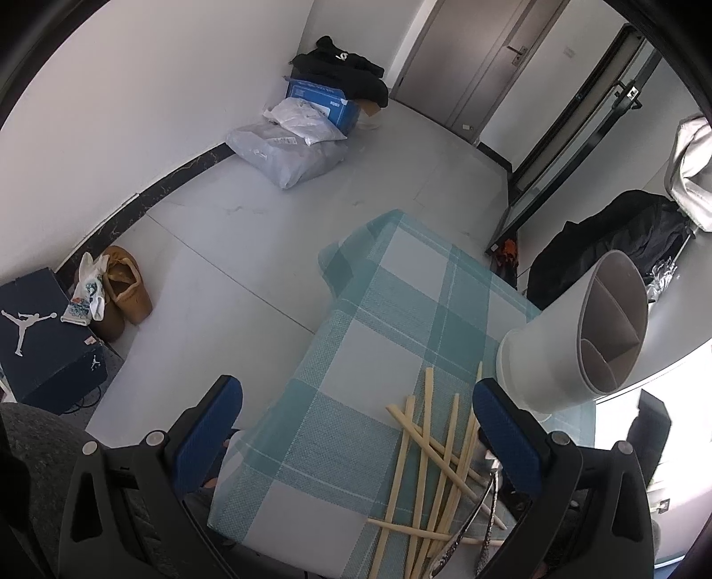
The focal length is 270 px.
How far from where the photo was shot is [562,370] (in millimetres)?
178

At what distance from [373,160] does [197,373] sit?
3.738 feet

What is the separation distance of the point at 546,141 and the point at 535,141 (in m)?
0.26

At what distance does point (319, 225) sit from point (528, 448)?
853 millimetres

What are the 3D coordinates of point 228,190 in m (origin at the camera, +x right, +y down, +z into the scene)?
(-0.424, -0.381, 0.797)

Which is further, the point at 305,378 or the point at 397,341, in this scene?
the point at 397,341

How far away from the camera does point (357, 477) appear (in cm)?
16.9

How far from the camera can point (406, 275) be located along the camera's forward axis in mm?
280

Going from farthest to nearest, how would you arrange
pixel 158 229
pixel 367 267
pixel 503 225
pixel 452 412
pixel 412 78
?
pixel 412 78
pixel 503 225
pixel 158 229
pixel 367 267
pixel 452 412

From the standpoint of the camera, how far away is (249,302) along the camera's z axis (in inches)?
25.53

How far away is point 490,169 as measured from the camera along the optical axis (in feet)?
5.68

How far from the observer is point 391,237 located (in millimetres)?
301

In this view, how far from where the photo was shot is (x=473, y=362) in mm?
257

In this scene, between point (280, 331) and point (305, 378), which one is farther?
point (280, 331)

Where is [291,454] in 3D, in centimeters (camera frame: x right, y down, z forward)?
(-4.3, 10.1, 16.3)

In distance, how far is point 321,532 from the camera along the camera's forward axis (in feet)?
0.46

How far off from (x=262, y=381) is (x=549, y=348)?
1.794 feet

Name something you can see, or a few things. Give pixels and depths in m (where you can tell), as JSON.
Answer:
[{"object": "blue box", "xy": [320, 98], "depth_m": 0.896}, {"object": "chopsticks", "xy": [422, 445], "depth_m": 0.192}, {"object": "black jacket", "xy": [614, 240]}, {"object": "dark shoe box", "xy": [40, 329]}]
